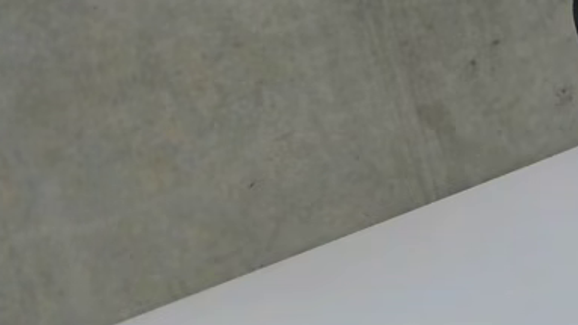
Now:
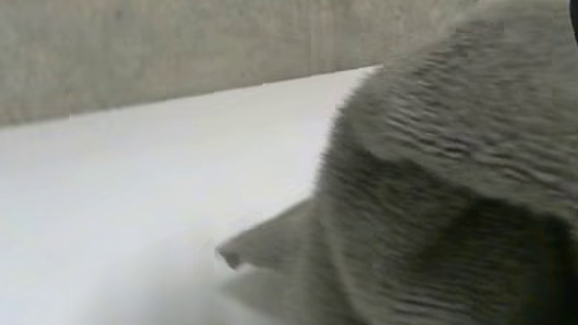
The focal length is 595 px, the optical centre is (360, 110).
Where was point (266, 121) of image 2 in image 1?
[407, 266]
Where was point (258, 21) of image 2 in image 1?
[373, 163]
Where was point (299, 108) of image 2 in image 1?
[432, 244]
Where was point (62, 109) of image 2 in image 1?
[215, 278]
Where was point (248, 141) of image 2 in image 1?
[398, 292]
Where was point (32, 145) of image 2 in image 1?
[201, 322]
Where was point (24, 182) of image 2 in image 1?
out of view
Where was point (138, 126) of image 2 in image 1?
[288, 287]
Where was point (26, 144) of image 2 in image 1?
[195, 321]
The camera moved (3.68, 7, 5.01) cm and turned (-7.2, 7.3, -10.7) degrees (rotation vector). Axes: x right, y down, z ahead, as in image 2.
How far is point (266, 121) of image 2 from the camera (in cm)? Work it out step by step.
Same point in image 1: (407, 266)
Lens distortion: small
With the camera's turn undone = (407, 266) rotated by (7.2, -7.3, 10.7) degrees = (309, 188)
Parallax in y = 188 − 121 = 67 px
Pixels from centre = 188 − 110 = 78 px
Depth = (focal length × move down − pixels from centre × move ahead) / parallax = (595 × 7 − 78 × 5.01) / 67 = (4165 − 390.78) / 67 = 3774.22 / 67 = 56.3 cm
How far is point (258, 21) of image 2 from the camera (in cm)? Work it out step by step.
Same point in image 1: (373, 163)
Lens distortion: small
With the camera's turn undone = (373, 163) rotated by (7.2, -7.3, 10.7) degrees = (294, 83)
Parallax in y = 83 − 21 = 62 px
Pixels from centre = 83 − 110 = -27 px
Depth = (focal length × move down − pixels from centre × move ahead) / parallax = (595 × 7 − (-27) × 5.01) / 62 = (4165 − (-135.27)) / 62 = 4300.27 / 62 = 69.4 cm
